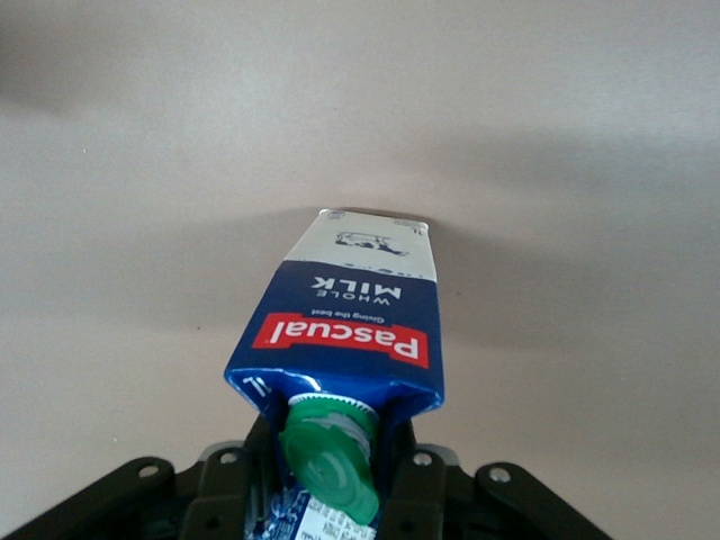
Am I right that pixel 583,314 is closer to the camera than pixel 693,74, or not?

no

Am I right that pixel 266,341 is closer to the camera than pixel 437,180, or not?

yes

Am I right that pixel 523,140 is closer to the camera than pixel 403,335, or not?

no

How far away does pixel 612,401 sit from the point where this was shot?

14.4 inches

Please estimate how far pixel 403,335 lies from pixel 437,180.

7.8 inches

